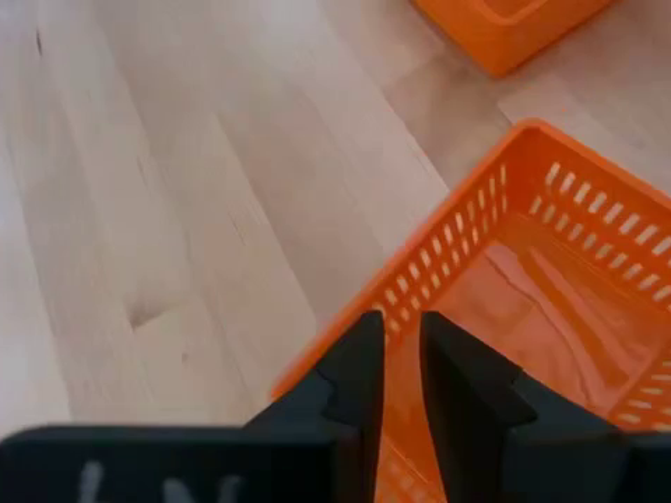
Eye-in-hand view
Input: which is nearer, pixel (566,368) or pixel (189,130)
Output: Pixel (566,368).
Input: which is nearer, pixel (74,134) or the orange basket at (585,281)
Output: The orange basket at (585,281).
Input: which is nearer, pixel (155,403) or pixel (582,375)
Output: Pixel (582,375).
